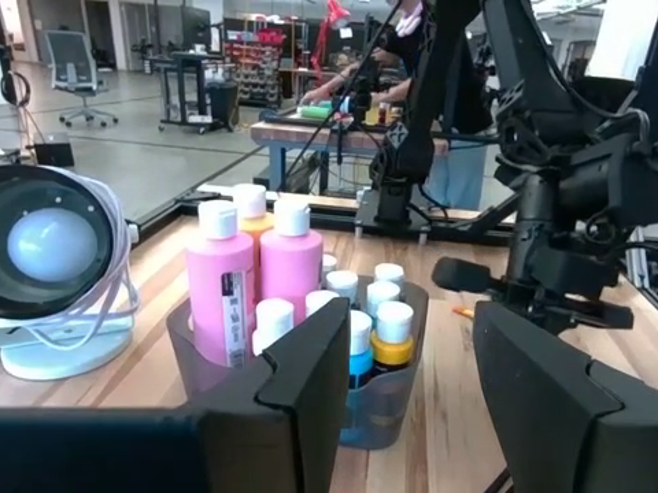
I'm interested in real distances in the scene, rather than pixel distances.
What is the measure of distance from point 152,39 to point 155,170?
2473 mm

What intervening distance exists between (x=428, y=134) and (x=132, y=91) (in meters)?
6.410

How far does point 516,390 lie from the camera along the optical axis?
0.078 meters

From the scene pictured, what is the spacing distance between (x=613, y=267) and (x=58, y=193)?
448 millimetres

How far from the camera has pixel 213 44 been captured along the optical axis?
218.21 inches

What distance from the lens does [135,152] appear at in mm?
4798

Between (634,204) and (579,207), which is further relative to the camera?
(579,207)

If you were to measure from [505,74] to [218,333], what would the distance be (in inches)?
14.58

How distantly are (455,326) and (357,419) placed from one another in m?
0.219

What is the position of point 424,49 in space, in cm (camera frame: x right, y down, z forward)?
(13.0, -26.7, 59.2)

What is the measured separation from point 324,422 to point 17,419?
0.159ft

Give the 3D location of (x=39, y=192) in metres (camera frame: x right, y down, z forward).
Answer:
(-0.220, -0.041, 0.360)

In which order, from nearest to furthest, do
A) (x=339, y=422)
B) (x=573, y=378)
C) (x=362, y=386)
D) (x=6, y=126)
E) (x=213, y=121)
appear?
(x=573, y=378)
(x=339, y=422)
(x=362, y=386)
(x=6, y=126)
(x=213, y=121)

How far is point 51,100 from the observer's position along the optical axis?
5.719 m

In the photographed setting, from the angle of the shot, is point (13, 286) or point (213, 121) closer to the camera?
point (13, 286)

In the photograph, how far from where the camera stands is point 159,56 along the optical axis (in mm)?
5764

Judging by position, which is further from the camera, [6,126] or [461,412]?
[6,126]

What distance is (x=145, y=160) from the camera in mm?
4533

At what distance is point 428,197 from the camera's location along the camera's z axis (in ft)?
2.572

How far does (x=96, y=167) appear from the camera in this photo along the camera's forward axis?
426.9 centimetres

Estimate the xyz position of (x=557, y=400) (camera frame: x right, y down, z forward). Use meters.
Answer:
(0.034, 0.023, 0.063)

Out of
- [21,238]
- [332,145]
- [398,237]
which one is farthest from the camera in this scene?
[332,145]

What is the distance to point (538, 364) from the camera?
6.9cm
